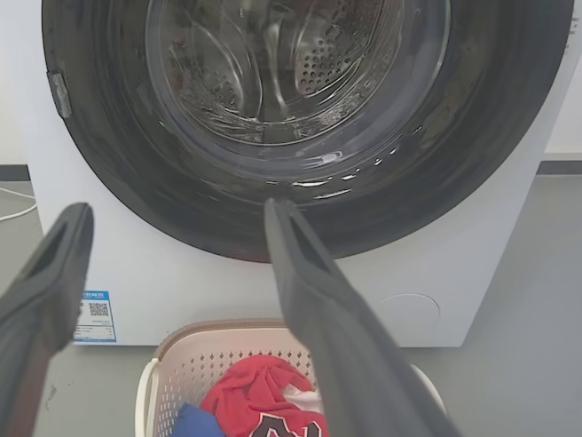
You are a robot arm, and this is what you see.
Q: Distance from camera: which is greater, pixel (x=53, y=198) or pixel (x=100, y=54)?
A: Pixel (x=53, y=198)
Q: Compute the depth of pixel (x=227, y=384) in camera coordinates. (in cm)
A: Around 57.6 centimetres
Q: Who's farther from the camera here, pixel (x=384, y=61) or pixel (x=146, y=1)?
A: Pixel (x=384, y=61)
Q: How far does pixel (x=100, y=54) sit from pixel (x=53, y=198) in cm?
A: Around 20.5 centimetres
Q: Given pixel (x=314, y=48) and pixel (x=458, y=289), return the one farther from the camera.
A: Pixel (x=458, y=289)
